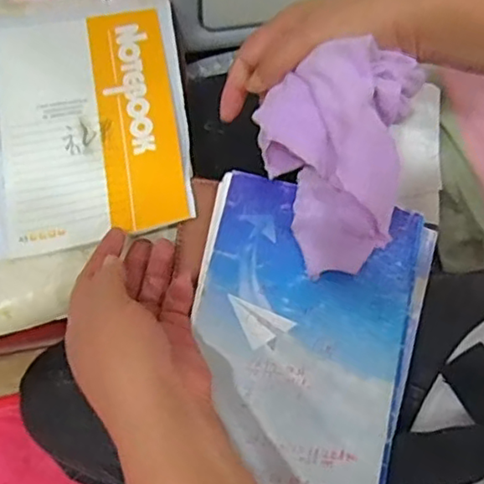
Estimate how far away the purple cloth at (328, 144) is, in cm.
40.2
